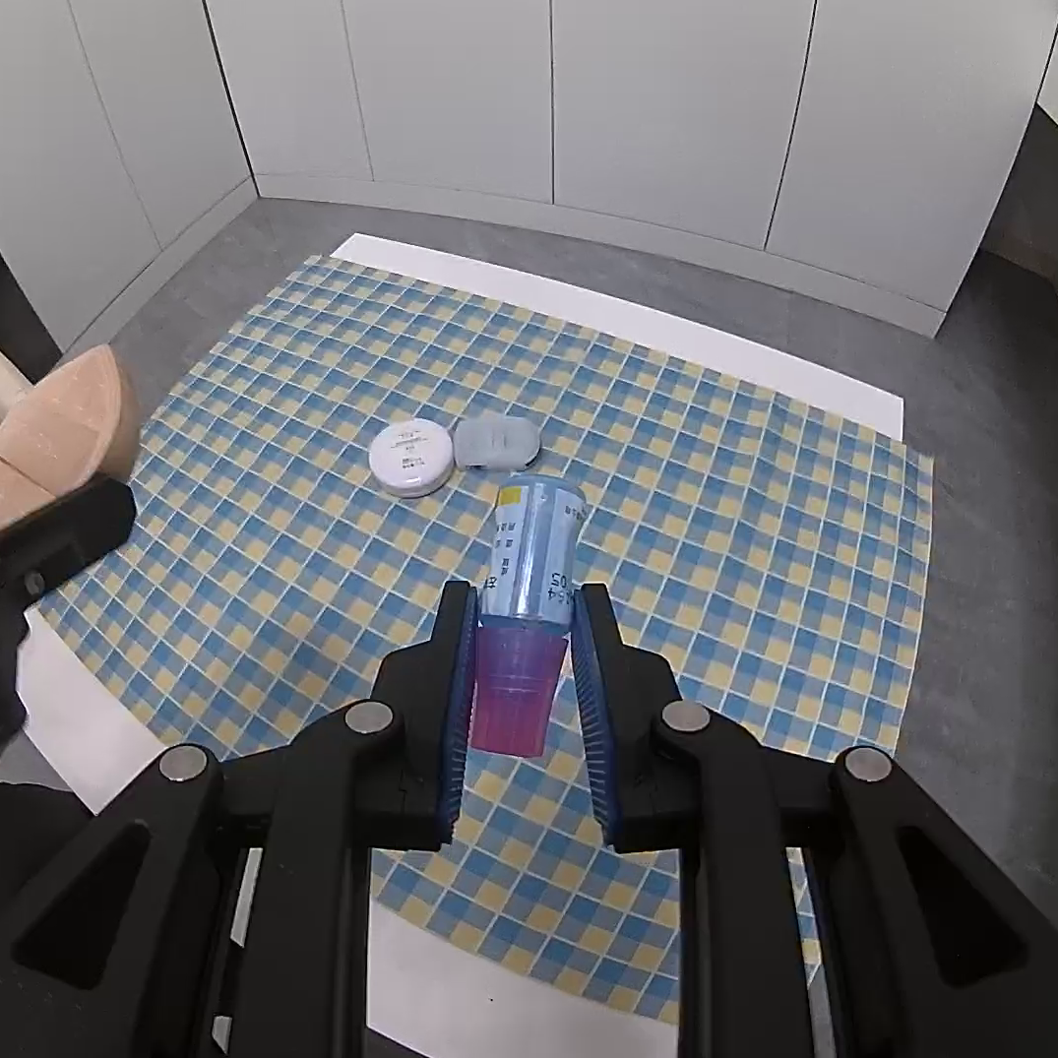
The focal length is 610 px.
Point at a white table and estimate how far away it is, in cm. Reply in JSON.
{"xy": [711, 347], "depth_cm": 46.4}
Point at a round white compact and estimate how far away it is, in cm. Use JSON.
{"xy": [412, 461], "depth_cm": 38.9}
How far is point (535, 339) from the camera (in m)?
0.474
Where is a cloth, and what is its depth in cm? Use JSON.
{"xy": [760, 515], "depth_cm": 37.1}
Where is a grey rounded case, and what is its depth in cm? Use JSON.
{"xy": [499, 441], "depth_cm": 40.1}
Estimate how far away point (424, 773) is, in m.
0.071
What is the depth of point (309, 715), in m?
0.305
